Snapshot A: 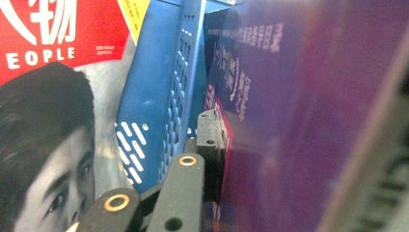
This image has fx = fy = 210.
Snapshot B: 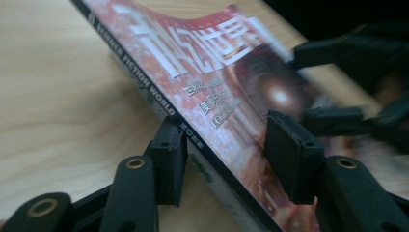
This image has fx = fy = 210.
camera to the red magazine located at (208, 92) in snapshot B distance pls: 129 millimeters
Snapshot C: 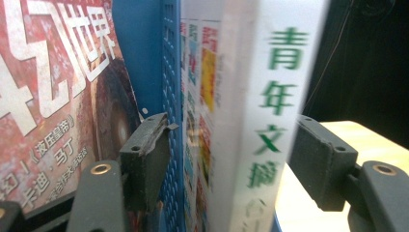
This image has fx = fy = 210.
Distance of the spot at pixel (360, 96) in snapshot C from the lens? 1452 millimeters
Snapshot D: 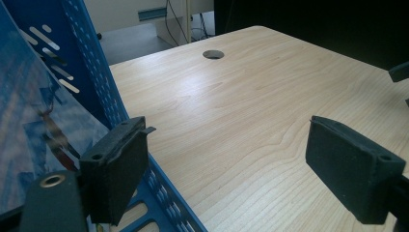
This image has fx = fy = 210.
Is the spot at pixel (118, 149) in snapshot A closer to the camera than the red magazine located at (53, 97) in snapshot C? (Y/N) N
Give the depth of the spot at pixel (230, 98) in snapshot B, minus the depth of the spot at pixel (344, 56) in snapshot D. -341 millimeters
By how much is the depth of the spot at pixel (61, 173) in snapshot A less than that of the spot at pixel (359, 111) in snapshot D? 210 millimeters
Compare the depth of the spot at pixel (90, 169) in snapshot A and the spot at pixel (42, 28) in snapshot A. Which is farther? the spot at pixel (90, 169) in snapshot A
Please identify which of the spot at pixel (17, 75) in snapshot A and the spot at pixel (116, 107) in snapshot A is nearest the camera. the spot at pixel (17, 75) in snapshot A
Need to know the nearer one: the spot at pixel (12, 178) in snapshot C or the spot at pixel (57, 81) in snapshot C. the spot at pixel (12, 178) in snapshot C
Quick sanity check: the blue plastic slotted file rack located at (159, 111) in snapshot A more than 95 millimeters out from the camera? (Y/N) Y
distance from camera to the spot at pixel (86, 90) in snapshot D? 260 millimeters
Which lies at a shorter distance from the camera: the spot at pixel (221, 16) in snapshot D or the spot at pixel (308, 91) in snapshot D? the spot at pixel (308, 91) in snapshot D
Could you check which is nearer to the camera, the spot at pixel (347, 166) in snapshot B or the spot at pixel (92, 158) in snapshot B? the spot at pixel (347, 166) in snapshot B
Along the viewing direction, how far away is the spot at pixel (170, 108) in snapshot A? 200 millimeters
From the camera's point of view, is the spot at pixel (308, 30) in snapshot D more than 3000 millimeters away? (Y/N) N
